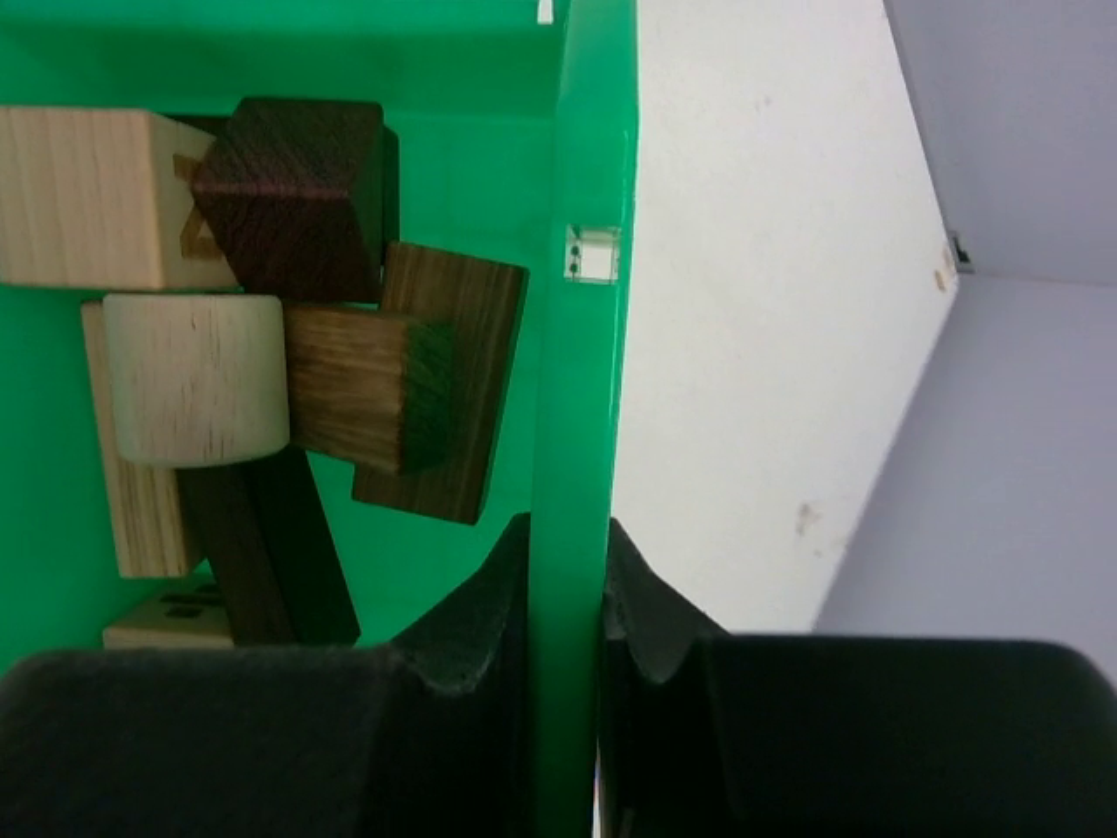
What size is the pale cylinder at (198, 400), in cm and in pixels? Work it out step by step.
Actual size ≈ 3.2 cm
Edge pixels: (192, 296), (202, 465)
Size in pixels = √((202 - 192)² + (465 - 296)²) = 169 px
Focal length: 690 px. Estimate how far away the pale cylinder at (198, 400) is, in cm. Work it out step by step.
Depth = focal length · actual size / size in pixels = 690 · 3.2 / 169 = 13.1 cm
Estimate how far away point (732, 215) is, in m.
0.30
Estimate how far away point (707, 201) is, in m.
0.29
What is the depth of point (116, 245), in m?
0.13
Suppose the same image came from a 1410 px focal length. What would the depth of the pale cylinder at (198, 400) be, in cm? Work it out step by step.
Depth = focal length · actual size / size in pixels = 1410 · 3.2 / 169 = 26.7 cm
